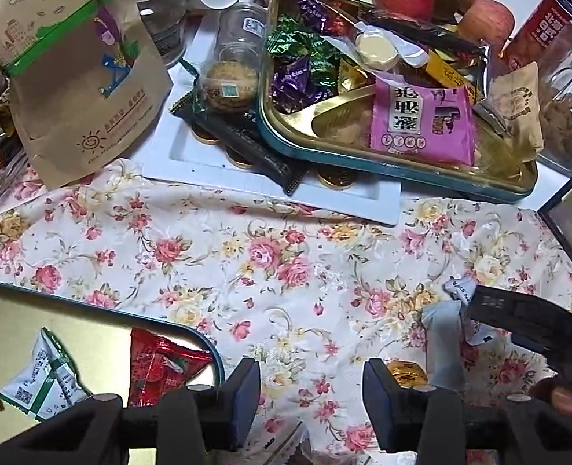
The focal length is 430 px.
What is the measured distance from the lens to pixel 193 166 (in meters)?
0.358

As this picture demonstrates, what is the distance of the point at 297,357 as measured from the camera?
329 mm

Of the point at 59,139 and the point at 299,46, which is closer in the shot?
the point at 59,139

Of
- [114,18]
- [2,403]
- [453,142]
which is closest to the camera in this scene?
[2,403]

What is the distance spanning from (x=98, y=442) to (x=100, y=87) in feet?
1.022

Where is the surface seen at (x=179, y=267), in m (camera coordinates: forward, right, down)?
(0.340, -0.086, 0.028)

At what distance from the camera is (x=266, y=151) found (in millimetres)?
357

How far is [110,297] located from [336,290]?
0.184m

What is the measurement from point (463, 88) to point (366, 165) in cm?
12.2

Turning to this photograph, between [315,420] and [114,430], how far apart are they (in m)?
0.260

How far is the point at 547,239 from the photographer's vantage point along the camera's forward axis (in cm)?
40.2

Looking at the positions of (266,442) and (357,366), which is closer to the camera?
(266,442)

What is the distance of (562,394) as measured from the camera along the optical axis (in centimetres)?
17.7

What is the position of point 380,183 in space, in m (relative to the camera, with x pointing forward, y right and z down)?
(0.381, 0.084, -0.045)

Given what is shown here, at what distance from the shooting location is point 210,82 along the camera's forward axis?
13.73 inches

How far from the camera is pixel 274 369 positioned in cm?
32.2

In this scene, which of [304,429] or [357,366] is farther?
[357,366]

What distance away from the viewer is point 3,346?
290 millimetres

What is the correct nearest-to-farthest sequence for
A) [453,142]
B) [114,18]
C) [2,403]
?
[2,403], [114,18], [453,142]

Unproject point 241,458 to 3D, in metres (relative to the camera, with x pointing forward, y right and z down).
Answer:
(0.291, -0.035, 0.168)

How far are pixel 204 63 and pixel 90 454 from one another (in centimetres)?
35.1

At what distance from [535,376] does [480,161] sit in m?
0.214

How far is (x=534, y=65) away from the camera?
1.345 feet
